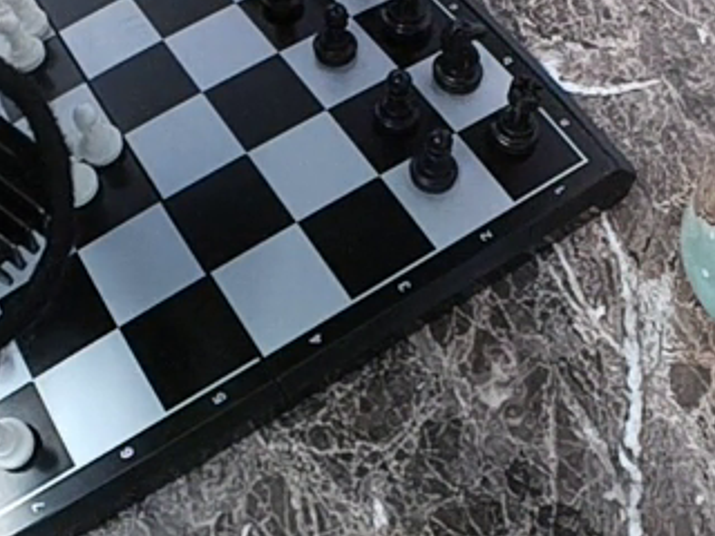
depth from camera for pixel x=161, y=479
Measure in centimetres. 21.5
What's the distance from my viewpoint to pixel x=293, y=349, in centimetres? 22.5
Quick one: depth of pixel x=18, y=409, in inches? 8.4
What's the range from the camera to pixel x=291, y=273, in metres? 0.235
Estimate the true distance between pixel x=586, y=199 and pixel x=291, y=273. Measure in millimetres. 101
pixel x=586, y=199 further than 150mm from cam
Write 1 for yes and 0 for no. 1
